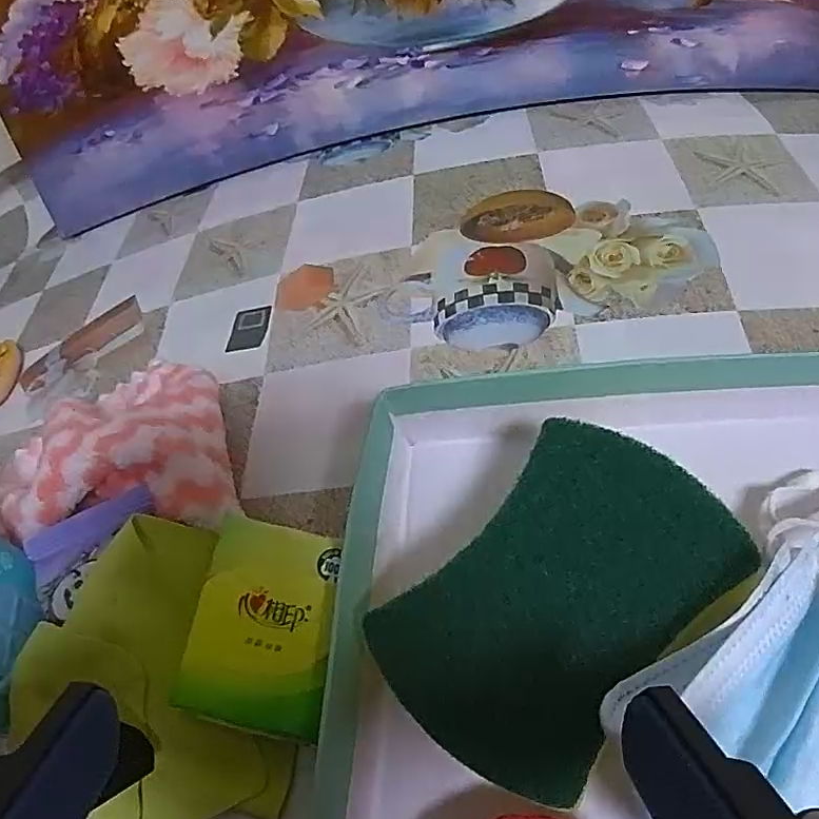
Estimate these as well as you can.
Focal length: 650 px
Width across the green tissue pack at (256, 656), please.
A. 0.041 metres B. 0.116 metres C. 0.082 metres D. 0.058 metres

A

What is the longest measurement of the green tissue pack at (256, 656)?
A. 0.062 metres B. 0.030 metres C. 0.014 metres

A

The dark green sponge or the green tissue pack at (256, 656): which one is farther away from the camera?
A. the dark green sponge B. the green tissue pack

B

